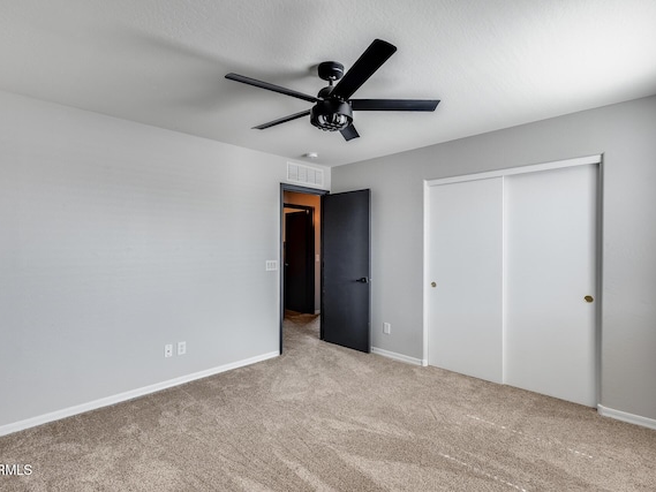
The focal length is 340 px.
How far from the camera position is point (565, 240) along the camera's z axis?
119 inches

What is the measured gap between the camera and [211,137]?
3.47m

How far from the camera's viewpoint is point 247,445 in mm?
2266

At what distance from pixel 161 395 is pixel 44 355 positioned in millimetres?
958

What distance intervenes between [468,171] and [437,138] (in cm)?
46

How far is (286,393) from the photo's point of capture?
10.1 feet

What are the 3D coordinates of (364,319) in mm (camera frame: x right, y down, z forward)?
(451, 914, 4275)

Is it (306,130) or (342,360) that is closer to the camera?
(306,130)

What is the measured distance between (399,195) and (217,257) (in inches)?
85.6

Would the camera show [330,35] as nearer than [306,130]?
Yes

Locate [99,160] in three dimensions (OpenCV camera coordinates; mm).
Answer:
(-1905, -710, 2820)

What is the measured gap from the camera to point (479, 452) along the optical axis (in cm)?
223

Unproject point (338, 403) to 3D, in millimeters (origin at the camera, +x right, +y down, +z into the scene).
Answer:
(83, 1318, 2874)

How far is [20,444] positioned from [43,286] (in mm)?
1065

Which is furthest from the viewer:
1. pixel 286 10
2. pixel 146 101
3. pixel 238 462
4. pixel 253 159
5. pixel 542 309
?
pixel 253 159

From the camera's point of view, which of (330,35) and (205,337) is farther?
(205,337)

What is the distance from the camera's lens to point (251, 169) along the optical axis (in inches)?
153

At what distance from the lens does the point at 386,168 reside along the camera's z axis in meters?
4.17

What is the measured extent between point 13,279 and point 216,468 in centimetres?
197

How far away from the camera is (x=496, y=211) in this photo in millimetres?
3390

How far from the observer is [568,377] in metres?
2.98

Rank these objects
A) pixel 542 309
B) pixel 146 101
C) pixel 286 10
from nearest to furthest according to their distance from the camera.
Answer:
pixel 286 10 < pixel 146 101 < pixel 542 309

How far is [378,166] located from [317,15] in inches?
106
